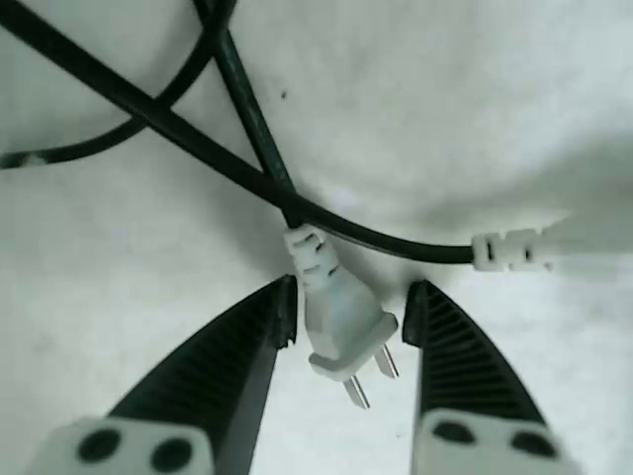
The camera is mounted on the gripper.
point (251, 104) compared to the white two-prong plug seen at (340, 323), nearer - Point (251, 104).
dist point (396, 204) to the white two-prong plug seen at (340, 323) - 3.3 cm.
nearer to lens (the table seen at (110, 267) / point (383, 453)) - The table seen at (110, 267).
